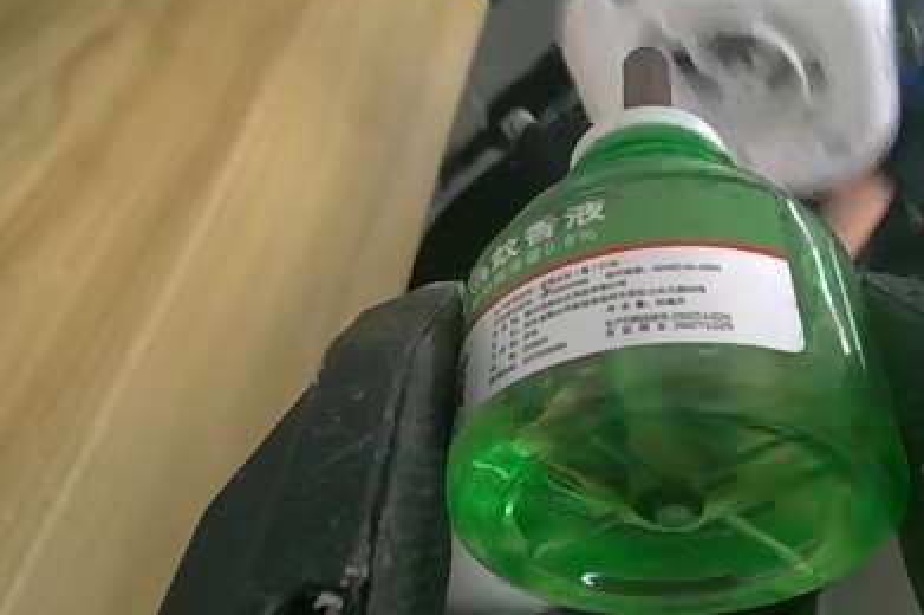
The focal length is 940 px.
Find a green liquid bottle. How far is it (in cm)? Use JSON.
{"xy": [677, 443], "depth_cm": 7.6}
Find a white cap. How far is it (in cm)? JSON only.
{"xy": [646, 117], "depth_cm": 11.2}
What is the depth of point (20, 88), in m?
0.345
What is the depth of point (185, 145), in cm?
38.8
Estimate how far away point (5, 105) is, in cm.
33.8
